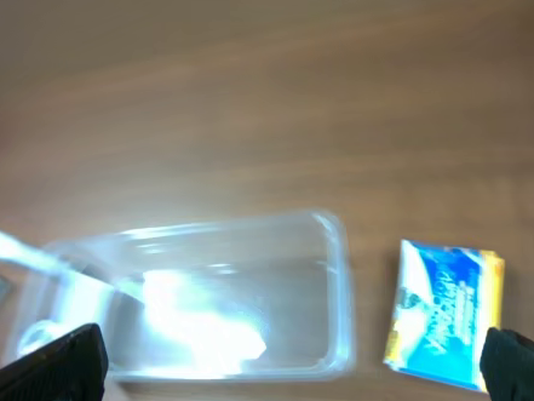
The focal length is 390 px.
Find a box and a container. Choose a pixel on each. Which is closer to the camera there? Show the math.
Box: pixel (451, 278), depth ≈ 34.7 cm
Container: pixel (228, 309), depth ≈ 42.7 cm
Comparison: 34.7 < 42.7
Closer to the camera: box
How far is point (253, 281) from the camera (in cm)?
43.4
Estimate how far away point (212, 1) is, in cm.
55.7
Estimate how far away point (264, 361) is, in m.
0.39
